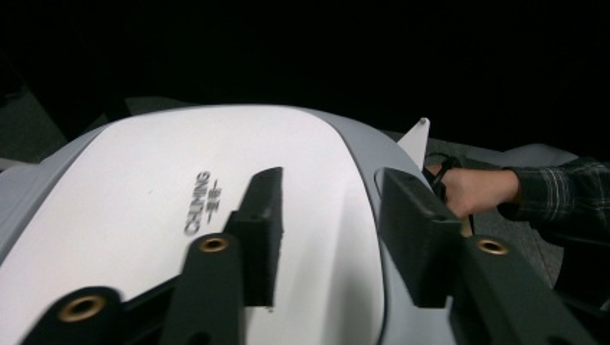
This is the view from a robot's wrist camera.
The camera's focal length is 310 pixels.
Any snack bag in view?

No

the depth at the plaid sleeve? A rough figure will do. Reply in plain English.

Somewhere near 0.4 m.

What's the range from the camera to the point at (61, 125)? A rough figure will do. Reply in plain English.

About 1.3 m.

